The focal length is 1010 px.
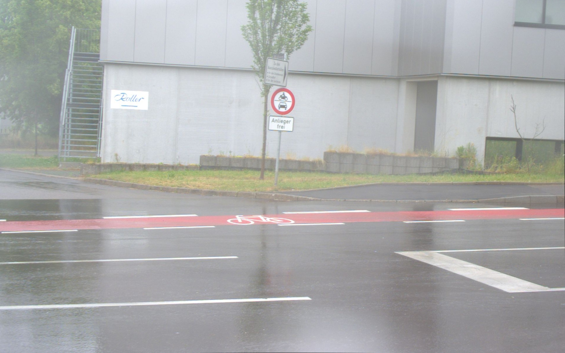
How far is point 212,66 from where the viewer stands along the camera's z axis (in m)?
33.4

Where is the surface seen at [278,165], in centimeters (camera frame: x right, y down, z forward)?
(-5, -22, 2869)

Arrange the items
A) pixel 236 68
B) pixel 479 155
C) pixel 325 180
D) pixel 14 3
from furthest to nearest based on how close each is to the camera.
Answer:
1. pixel 14 3
2. pixel 236 68
3. pixel 479 155
4. pixel 325 180

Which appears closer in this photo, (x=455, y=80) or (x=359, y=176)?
(x=359, y=176)

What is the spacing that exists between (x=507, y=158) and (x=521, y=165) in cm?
45

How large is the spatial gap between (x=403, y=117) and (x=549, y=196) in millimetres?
15546

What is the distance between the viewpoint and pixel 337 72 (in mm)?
34084

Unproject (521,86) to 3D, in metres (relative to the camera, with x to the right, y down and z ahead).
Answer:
(7.17, -2.55, 29.98)

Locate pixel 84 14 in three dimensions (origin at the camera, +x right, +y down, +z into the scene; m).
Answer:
(-11.53, -9.24, 59.12)

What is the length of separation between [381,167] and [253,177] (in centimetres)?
468

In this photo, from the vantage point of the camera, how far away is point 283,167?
94.1 ft

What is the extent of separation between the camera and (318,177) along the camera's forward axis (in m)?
25.6

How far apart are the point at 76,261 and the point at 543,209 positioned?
10.9 m

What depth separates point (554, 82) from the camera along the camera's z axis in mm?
30108

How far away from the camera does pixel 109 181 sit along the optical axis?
84.9 ft

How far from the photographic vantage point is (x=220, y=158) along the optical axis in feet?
93.2

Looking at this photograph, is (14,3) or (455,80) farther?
(14,3)

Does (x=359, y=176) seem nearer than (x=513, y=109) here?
Yes

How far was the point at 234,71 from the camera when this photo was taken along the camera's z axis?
110ft

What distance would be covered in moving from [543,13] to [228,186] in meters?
12.9

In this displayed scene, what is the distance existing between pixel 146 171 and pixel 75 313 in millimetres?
19352

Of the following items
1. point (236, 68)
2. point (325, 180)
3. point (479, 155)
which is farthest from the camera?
point (236, 68)

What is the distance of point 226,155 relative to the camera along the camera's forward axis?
28513 mm
